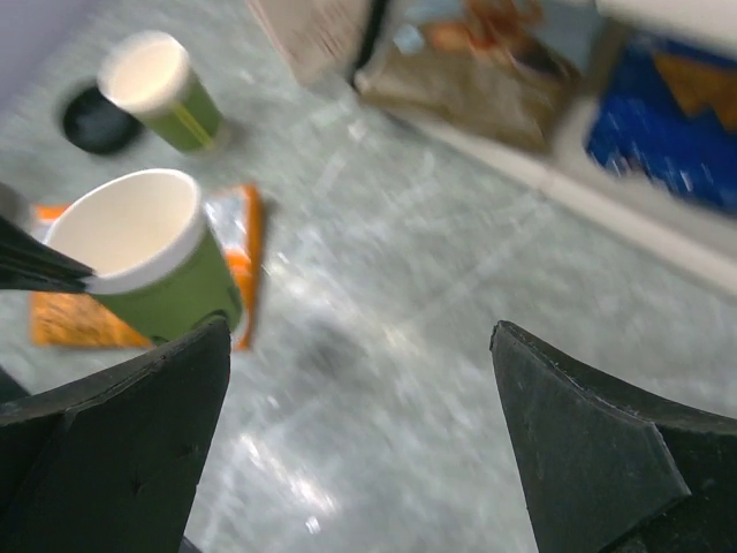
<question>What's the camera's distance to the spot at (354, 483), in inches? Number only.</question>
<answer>14.7</answer>
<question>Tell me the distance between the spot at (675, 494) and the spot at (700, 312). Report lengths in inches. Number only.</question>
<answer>14.9</answer>
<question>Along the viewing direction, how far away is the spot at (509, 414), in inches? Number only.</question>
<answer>5.1</answer>
